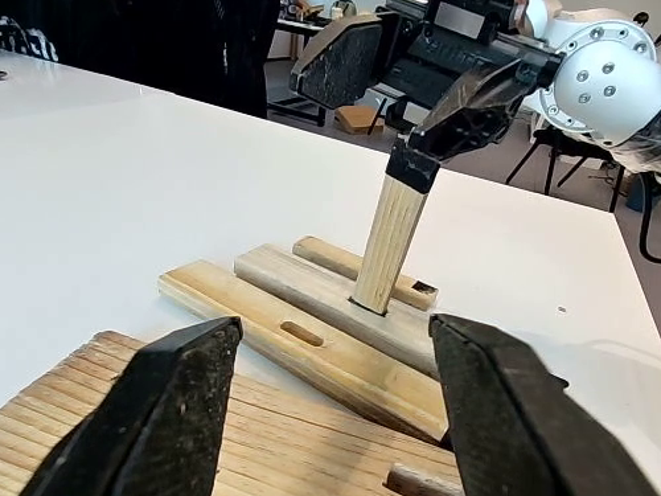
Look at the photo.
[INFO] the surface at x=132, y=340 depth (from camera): 21 centimetres
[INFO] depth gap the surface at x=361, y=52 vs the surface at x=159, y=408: 14 centimetres
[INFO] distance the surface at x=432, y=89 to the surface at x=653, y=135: 14 centimetres
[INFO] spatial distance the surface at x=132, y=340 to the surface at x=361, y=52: 18 centimetres
